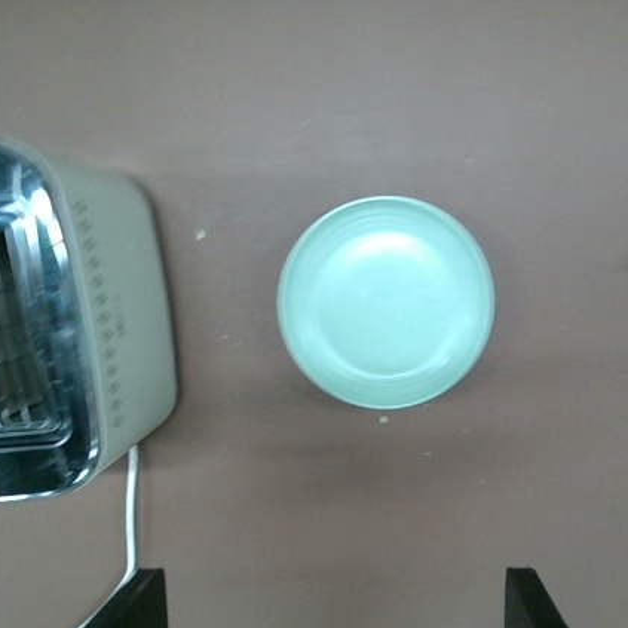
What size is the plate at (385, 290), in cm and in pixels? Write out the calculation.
Physical size ≈ 20.1 cm
Edges: (278, 302), (493, 302)
Size in the image = 493 − 278 = 215 px
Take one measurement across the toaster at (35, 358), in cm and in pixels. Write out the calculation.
Physical size ≈ 23.8 cm
Edges: (35, 150), (35, 496)
Size in the image = 496 − 150 = 346 px
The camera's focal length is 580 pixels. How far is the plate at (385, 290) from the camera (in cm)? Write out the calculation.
Depth = focal length × physical size / size in the image = 580 × 20.1 / 215 = 54.2 cm
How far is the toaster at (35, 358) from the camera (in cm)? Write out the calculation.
Depth = focal length × physical size / size in the image = 580 × 23.8 / 346 = 39.9 cm
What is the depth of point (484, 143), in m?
0.530
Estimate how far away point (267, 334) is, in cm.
56.6
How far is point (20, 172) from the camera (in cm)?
36.5
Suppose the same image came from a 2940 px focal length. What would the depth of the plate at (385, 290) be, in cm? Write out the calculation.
Depth = focal length × physical size / size in the image = 2940 × 20.1 / 215 = 274.9 cm
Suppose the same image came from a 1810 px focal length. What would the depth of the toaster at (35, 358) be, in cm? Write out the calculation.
Depth = focal length × physical size / size in the image = 1810 × 23.8 / 346 = 124.5 cm
